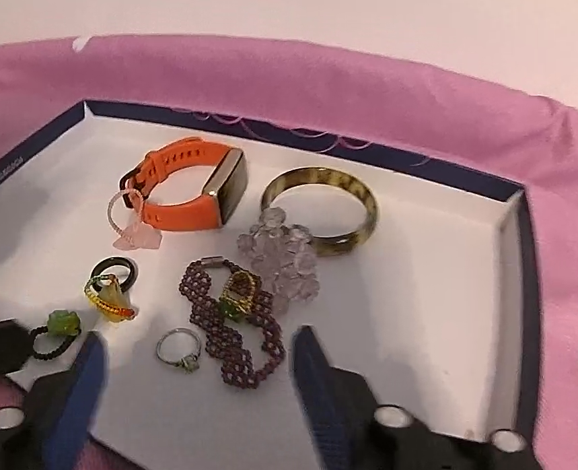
The estimated depth of the spot at pixel [482, 390] from the camera is 6 inches.
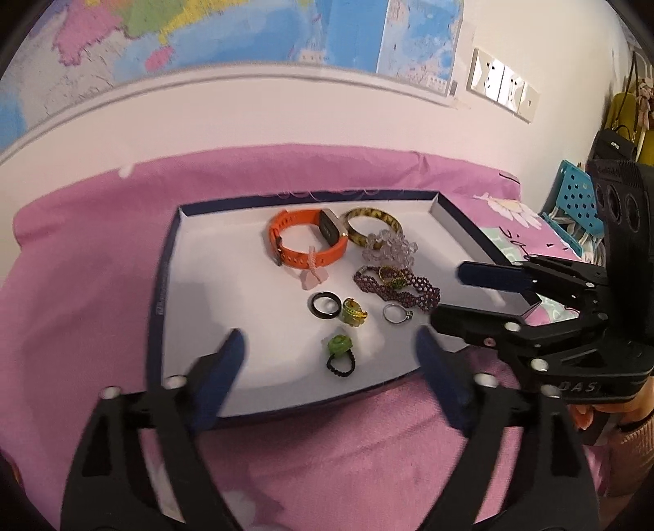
The estimated depth of the green flower seen at [338, 351] from the camera is 6 inches.
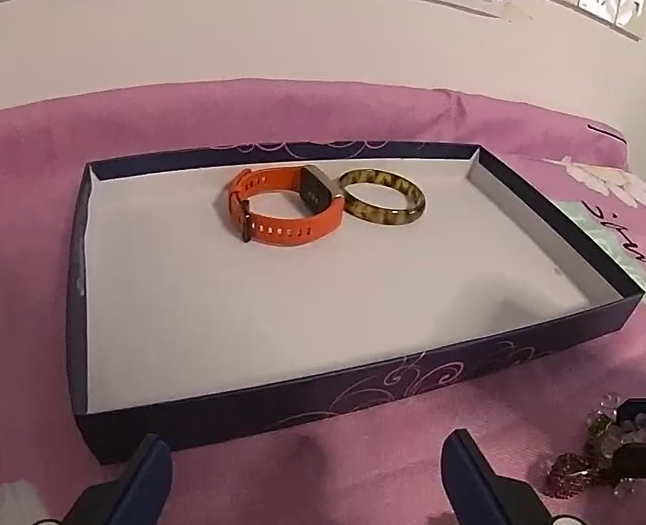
The estimated depth of the dark blue box seen at [361, 387] from the camera is 6 inches.
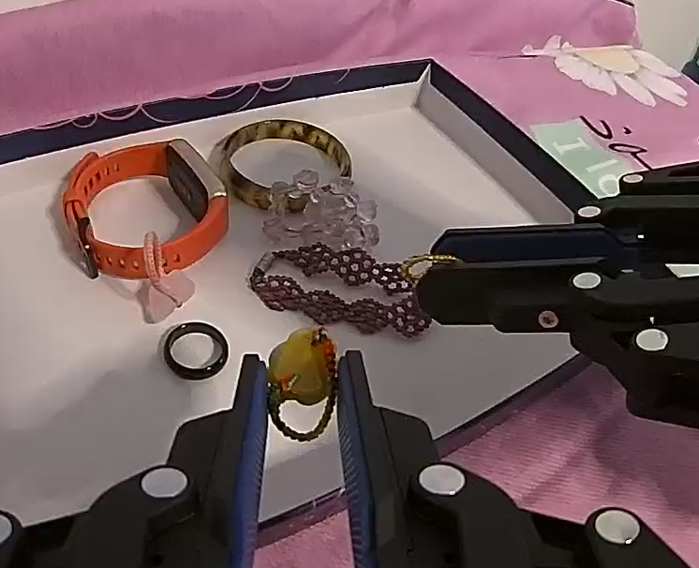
The estimated depth of the orange watch seen at [142, 210] from the camera is 9 inches.
